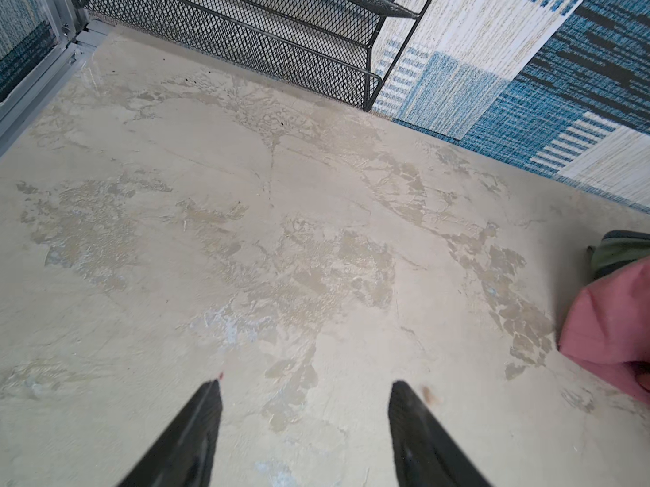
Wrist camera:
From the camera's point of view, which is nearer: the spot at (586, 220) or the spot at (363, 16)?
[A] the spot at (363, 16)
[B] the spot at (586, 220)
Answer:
A
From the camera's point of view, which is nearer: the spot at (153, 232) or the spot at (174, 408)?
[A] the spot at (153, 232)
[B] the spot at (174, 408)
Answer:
B
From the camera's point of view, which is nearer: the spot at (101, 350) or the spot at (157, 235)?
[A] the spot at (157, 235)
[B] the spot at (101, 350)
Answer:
B
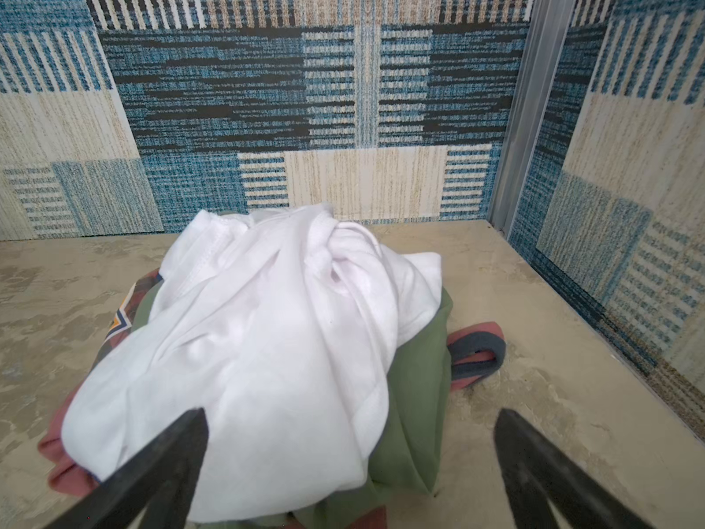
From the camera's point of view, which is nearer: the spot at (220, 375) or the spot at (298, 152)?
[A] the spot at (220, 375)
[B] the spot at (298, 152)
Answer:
A
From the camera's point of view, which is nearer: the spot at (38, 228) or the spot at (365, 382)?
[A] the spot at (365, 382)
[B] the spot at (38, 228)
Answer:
A
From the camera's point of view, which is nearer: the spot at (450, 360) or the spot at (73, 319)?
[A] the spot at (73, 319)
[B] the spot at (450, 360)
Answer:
B
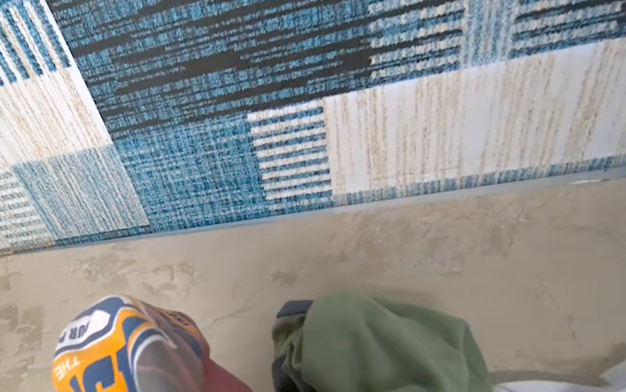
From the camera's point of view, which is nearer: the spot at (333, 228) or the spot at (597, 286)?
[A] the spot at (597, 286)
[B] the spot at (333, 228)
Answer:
A
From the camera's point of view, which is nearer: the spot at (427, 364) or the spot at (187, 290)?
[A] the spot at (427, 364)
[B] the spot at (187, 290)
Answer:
A
